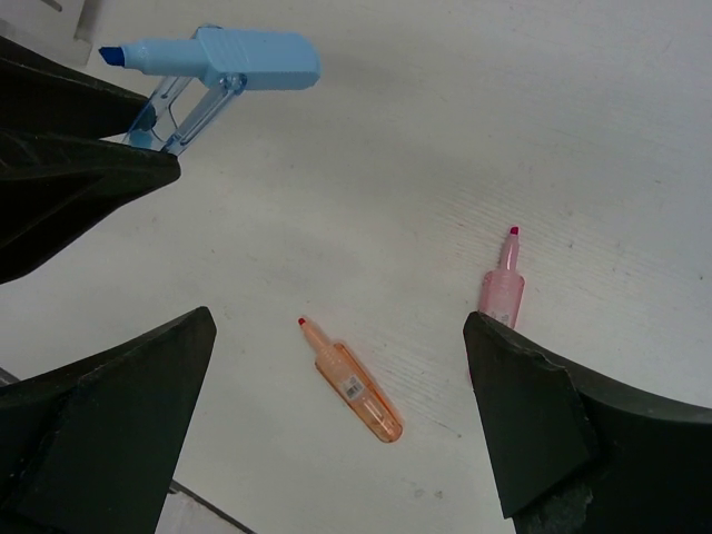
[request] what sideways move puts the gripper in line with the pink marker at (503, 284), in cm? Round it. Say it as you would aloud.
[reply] Eleven centimetres right.
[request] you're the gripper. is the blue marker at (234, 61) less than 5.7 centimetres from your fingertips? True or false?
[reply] False.
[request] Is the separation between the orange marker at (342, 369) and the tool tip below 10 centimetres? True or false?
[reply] False.
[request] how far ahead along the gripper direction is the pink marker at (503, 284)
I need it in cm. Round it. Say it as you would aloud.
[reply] Ten centimetres.
